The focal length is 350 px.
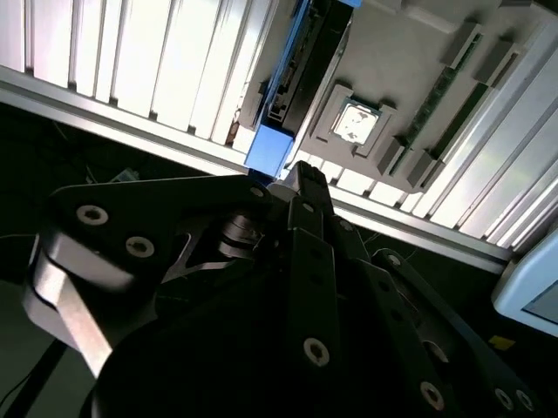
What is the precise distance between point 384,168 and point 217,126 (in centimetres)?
17.1

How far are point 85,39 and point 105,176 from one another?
3.653ft

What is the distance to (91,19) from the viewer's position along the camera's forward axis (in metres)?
0.300

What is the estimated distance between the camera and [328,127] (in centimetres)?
32.8

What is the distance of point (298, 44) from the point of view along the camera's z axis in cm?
16.6

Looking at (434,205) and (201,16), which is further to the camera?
(434,205)

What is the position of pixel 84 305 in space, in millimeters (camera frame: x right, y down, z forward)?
(-38, 19, 68)

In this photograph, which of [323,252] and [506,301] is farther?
[506,301]

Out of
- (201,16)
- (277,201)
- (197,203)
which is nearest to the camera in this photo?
(197,203)

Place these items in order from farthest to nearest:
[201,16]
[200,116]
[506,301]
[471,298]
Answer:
[471,298] → [506,301] → [200,116] → [201,16]

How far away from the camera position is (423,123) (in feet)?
1.017

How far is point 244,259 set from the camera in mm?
112

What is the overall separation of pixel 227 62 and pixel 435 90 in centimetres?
19.1

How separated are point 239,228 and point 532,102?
1.151 feet

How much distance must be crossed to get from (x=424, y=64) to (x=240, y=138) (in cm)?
18.5

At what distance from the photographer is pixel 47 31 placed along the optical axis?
30.6cm

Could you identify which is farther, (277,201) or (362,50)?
(362,50)

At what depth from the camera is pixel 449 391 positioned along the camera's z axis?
0.071 meters

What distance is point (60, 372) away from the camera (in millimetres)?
1533

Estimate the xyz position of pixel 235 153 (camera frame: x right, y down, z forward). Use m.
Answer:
(-0.044, -0.056, 0.363)

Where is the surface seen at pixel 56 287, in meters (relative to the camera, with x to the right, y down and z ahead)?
(-0.048, 0.017, 0.073)

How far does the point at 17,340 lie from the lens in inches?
56.14
